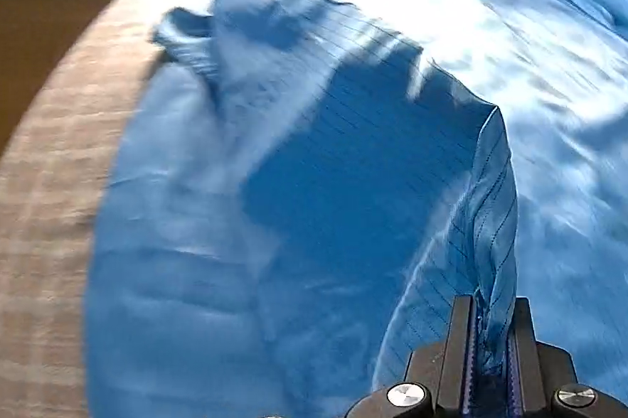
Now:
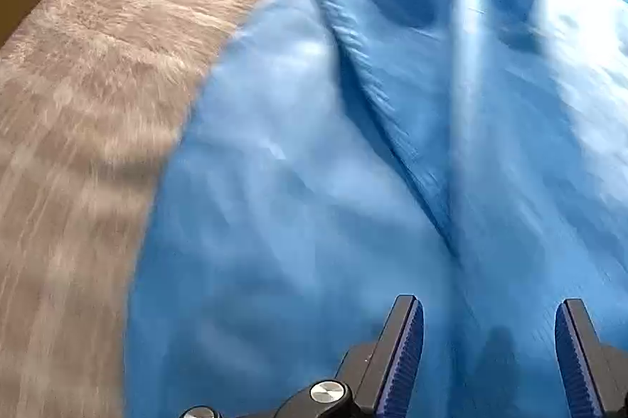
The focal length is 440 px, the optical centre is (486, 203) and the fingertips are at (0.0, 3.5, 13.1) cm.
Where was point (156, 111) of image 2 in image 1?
[93, 183]
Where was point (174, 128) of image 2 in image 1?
[104, 188]
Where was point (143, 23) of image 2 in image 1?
[77, 133]
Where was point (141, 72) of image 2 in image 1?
[81, 163]
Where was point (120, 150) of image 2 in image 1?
[75, 214]
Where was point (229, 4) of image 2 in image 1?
[133, 99]
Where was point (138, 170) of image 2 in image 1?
[86, 223]
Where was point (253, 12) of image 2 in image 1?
[144, 97]
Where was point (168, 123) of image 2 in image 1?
[101, 187]
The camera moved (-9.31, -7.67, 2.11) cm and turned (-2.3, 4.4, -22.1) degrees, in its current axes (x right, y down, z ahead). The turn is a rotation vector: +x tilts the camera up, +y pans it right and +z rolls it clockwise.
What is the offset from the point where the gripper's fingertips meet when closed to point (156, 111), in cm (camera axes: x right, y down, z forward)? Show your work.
Same point in image 1: (93, 183)
Lens distortion: too large to triangulate
Depth ~ 15.6 cm
Right of the camera ~ -15.1 cm
Down from the camera ~ -4.2 cm
From the fingertips = (right, down, depth) - fingertips = (-15.1, -4.2, 15.6) - (0.0, 3.5, 13.1) = (-15.1, -7.7, 2.5) cm
Between the fingers? no
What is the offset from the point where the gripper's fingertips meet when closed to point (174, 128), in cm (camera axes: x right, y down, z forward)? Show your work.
Same point in image 1: (104, 188)
Lens distortion: too large to triangulate
Depth ~ 15.9 cm
Right of the camera ~ -14.0 cm
Down from the camera ~ -3.4 cm
From the fingertips = (right, down, depth) - fingertips = (-14.0, -3.4, 15.9) - (0.0, 3.5, 13.1) = (-14.0, -6.9, 2.8) cm
Between the fingers? no
